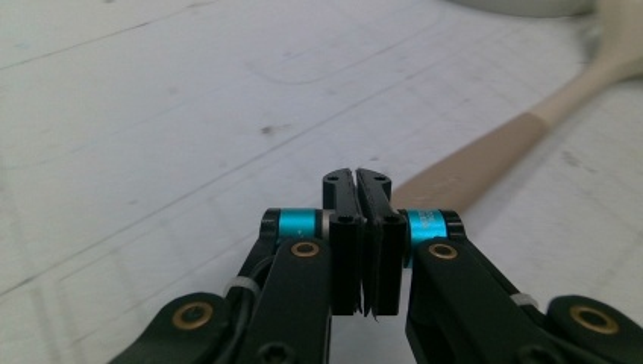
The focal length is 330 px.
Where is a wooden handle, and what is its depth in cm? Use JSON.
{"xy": [449, 185], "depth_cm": 13.8}
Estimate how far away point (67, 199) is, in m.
0.135
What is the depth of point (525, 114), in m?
0.173
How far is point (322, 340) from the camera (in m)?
0.049
